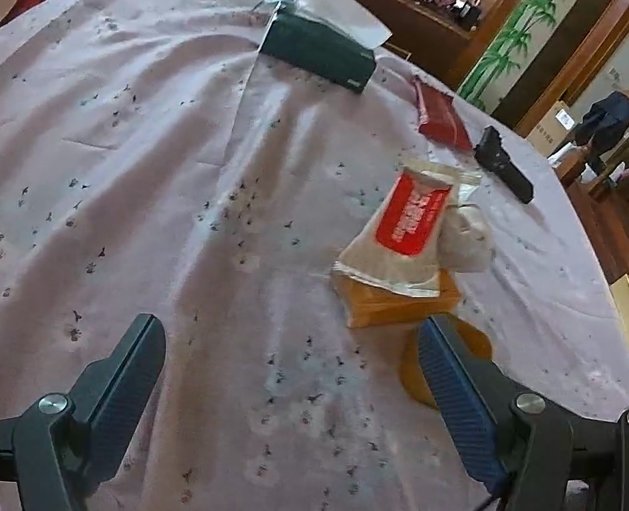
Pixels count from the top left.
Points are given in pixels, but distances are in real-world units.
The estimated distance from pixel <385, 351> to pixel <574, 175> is three thousand two hundred fifty-eight millimetres.
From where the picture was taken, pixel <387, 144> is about four hundred sixty-seven millimetres away.
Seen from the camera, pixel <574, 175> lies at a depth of two thousand seven hundred forty-five millimetres.
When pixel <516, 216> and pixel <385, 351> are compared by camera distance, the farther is pixel <516, 216>.
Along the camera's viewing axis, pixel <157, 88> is three hundred forty-four millimetres out.
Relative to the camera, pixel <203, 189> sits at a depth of three hundred two millimetres.
